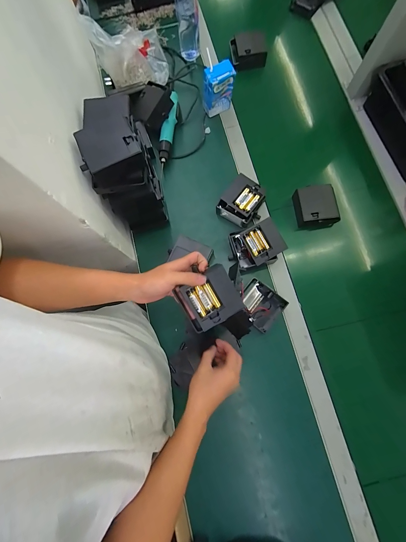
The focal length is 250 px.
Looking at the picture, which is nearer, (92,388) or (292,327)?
(92,388)

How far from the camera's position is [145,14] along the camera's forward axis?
2.582 ft

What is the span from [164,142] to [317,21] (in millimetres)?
648

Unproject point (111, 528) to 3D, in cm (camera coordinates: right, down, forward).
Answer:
(-11.6, 32.7, 31.3)

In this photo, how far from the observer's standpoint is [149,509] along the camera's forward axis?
326 mm

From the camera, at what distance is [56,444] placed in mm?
208

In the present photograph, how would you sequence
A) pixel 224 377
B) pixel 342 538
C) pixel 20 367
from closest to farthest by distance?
pixel 20 367 → pixel 224 377 → pixel 342 538

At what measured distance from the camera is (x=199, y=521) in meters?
0.48

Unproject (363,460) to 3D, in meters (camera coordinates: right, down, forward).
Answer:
(0.356, 0.421, 0.547)

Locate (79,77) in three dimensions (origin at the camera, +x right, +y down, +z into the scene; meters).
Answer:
(-0.266, -0.416, 0.531)

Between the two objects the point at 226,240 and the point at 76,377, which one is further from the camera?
the point at 226,240

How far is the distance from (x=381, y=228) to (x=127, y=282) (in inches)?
29.23

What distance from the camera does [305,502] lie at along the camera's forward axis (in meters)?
0.50

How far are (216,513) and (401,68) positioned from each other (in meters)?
1.02

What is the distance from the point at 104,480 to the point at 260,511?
0.40 metres

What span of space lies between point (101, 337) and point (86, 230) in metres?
0.19

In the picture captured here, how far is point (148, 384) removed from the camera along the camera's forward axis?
1.174 ft

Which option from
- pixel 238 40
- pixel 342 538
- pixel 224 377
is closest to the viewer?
pixel 224 377

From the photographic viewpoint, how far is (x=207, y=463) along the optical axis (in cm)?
54.5

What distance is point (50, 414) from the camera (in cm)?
21.7

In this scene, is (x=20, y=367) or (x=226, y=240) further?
(x=226, y=240)

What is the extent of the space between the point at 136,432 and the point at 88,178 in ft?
1.32

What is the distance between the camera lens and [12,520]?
0.17 metres
